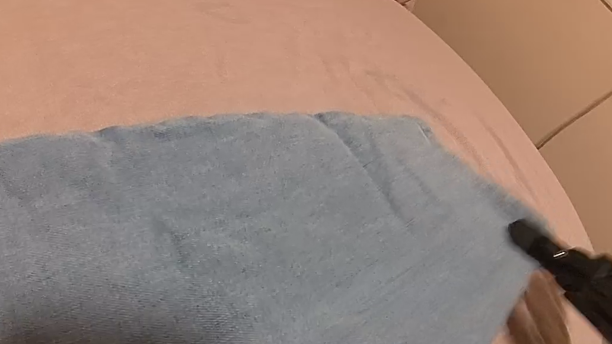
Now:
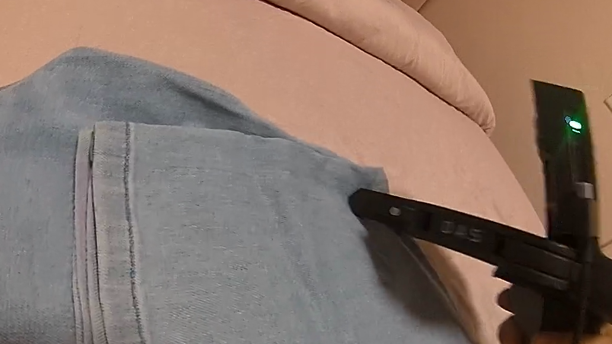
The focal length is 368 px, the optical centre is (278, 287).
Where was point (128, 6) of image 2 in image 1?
out of view
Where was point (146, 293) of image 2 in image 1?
moved
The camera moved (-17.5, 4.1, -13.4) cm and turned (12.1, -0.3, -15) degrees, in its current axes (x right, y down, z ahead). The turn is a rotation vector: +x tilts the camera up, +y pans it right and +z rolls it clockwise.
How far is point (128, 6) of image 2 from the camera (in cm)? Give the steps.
Match in image 1: out of view, so can't triangulate
Depth by eye ~ 19.5 cm
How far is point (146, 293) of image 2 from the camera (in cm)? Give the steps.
Match in image 1: it moved, so can't triangulate
Depth by eye ~ 11.6 cm
